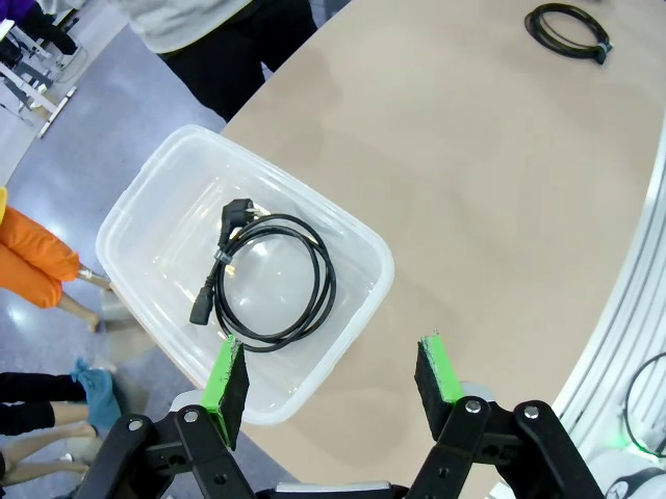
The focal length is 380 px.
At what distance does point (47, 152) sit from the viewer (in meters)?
2.161

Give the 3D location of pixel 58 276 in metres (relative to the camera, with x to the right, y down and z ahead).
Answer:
(-1.103, 0.074, 1.247)

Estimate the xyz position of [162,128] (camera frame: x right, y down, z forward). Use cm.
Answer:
(-93.5, -71.8, 187.0)

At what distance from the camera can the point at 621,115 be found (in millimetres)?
424

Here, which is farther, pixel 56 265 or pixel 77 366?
pixel 77 366

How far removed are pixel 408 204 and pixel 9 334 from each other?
102.27 inches

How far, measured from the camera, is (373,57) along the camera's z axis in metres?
0.545

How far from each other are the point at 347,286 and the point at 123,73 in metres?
2.656

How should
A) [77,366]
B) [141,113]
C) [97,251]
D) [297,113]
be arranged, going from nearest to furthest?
[97,251] → [297,113] → [77,366] → [141,113]

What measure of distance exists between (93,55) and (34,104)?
2.114 ft

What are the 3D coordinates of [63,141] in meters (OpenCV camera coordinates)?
(-1.907, -0.827, 2.124)

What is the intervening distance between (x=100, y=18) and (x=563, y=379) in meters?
4.070

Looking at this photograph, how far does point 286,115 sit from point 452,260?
12.78 inches

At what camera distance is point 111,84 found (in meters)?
2.170

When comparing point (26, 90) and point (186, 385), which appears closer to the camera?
point (186, 385)

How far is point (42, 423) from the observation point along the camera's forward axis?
3.363 feet

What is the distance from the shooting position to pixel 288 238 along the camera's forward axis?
474mm

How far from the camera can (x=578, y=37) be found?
47.9cm

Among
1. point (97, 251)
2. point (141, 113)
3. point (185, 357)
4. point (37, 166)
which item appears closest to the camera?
point (185, 357)

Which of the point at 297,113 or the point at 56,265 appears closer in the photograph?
the point at 297,113

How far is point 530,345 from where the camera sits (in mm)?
377

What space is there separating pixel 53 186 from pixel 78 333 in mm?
1102

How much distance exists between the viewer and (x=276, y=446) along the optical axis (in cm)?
40.6
